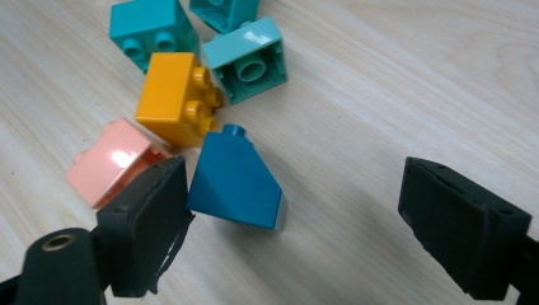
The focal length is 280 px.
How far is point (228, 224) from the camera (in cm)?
12.1
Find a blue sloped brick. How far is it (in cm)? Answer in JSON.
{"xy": [235, 184], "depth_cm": 8.7}
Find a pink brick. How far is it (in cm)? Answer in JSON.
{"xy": [111, 165], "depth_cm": 10.2}
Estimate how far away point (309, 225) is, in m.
0.12
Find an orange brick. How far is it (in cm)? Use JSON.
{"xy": [172, 106], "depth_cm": 10.8}
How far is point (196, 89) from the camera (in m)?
0.12
